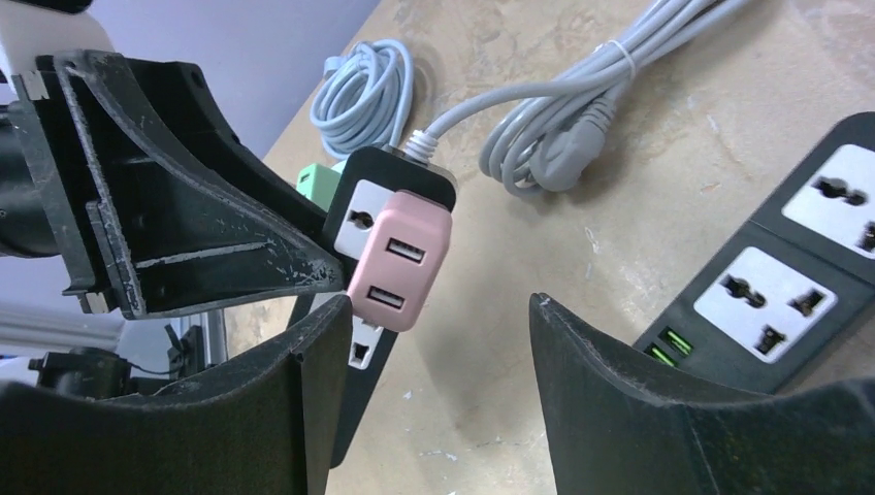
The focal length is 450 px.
gripper lateral delta to the black power strip at pixel (x=773, y=304): right by 12.5 centimetres
the black power strip at pixel (x=773, y=304) forward separation from the gripper tips along the approach axis: 0.8 centimetres
